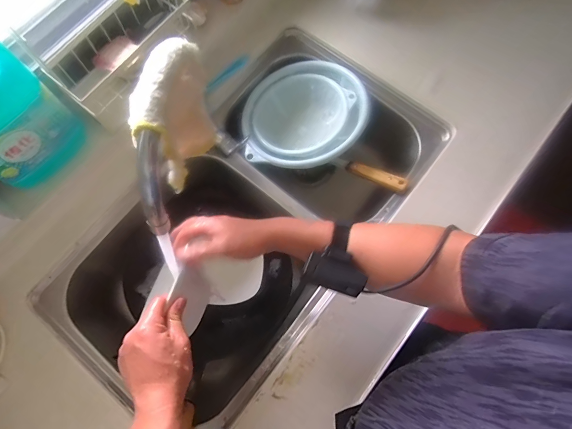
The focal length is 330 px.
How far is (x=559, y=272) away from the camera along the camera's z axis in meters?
0.278

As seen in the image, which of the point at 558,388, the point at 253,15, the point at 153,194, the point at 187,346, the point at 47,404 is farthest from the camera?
the point at 253,15

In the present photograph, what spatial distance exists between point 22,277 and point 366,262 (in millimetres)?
545

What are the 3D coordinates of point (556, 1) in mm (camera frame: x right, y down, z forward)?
(621, -495, 844)

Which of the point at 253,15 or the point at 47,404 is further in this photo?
the point at 253,15

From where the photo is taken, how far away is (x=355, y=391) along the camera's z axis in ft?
1.740

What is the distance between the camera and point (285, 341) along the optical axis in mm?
555

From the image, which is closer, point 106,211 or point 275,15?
point 106,211

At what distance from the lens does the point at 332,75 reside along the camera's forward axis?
0.681 m

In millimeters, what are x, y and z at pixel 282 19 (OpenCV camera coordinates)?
(-9, -398, 685)

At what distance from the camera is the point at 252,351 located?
667mm

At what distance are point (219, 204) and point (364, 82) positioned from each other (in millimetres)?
382

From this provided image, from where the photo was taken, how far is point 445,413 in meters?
0.323

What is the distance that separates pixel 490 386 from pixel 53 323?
0.595 meters

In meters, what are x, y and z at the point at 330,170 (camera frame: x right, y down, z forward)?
(0.098, -0.102, 0.775)

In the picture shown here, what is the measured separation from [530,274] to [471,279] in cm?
5.6

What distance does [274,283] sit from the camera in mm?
706

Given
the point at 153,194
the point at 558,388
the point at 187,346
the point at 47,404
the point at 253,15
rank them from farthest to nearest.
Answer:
the point at 253,15 → the point at 47,404 → the point at 187,346 → the point at 153,194 → the point at 558,388

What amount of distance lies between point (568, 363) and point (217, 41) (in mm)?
649

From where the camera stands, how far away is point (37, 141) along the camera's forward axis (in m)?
0.442

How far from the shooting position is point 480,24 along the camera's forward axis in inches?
38.69

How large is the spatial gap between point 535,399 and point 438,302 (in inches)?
5.60

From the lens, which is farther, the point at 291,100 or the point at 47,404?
the point at 291,100
